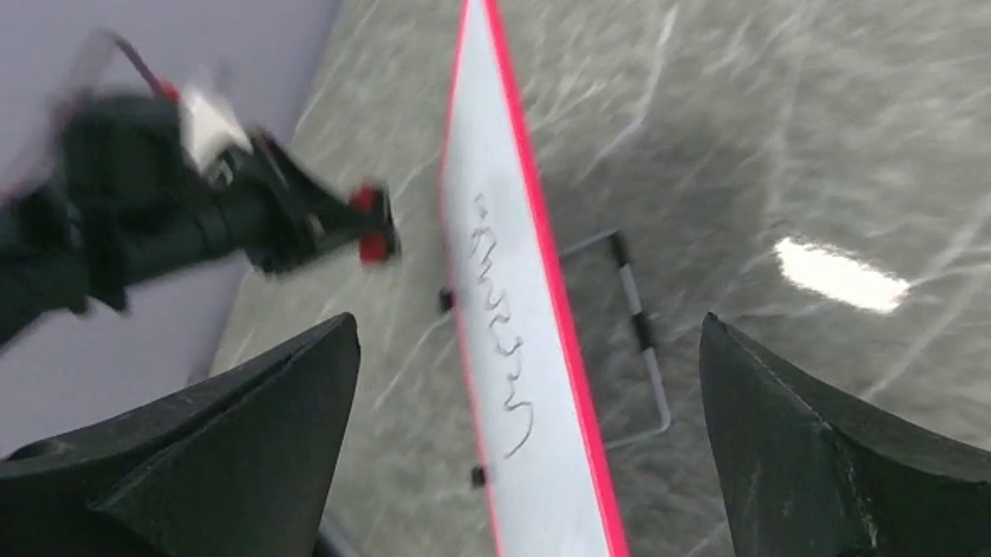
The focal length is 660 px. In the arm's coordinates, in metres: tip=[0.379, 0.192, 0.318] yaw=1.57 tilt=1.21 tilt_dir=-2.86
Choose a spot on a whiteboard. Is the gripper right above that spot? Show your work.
Whiteboard: pixel (560, 541)
Where the gripper would land: (855, 380)
Error right in the image ≈ -0.101 m
Error up in the image ≈ -0.076 m
Image right, in the arm's axes = (cos(yaw), sin(yaw)) = (cos(1.57), sin(1.57)) = (0.001, 1.000)
Image up, in the arm's axes = (-sin(yaw), cos(yaw)) = (-1.000, 0.001)
Move = error right × image right + error up × image up = -0.101 × (0.001, 1.000) + (-0.076) × (-1.000, 0.001) = (0.076, -0.101) m
Target = tip + move = (0.379, 0.192) + (0.076, -0.101) = (0.455, 0.091) m
Length of the move = √(0.076² + (-0.101)²) = 0.126 m
Lined up (within 0.02 m)? 0.126 ≥ 0.02, so no
